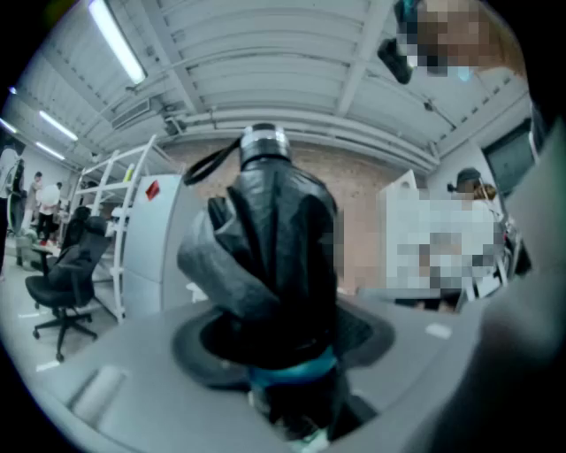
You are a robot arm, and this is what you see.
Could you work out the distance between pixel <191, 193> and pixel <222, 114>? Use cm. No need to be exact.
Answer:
103
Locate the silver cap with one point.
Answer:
<263, 144>
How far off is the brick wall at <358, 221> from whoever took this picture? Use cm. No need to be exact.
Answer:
144
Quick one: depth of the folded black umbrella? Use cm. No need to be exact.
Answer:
8
